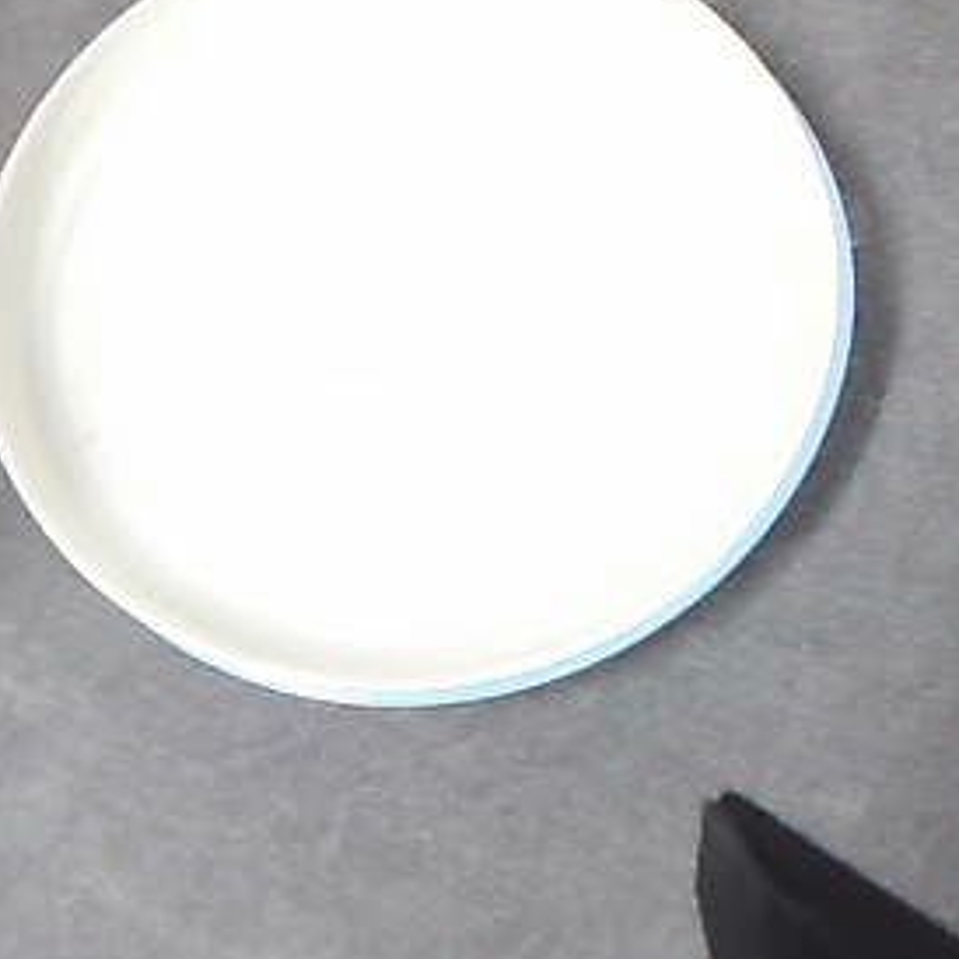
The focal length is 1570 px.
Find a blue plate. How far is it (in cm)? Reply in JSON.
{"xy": [824, 379], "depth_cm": 34.5}
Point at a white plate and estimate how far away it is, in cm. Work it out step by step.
Position in the image: (411, 285)
Endpoints: (71, 562), (754, 50)
Size in the image = √((754 - 71)² + (562 - 50)²) = 854 px
Physical size ≈ 20.3 cm
Distance = focal length × physical size / size in the image = 1570 × 20.3 / 854 = 37.3 cm
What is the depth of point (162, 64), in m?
0.429
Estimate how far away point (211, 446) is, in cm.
39.1
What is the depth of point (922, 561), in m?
0.351
